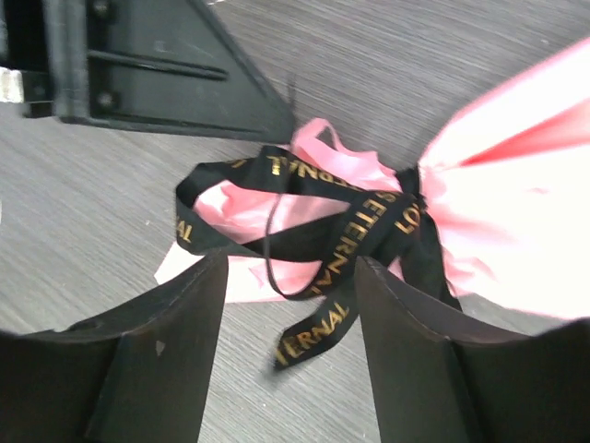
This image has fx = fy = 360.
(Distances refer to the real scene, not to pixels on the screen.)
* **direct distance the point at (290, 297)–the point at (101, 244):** 20.8 centimetres.
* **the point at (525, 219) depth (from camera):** 18.7 centimetres.
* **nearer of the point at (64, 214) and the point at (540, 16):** The point at (540, 16).
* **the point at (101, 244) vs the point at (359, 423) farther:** The point at (101, 244).
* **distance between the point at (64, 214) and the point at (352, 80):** 28.2 centimetres.
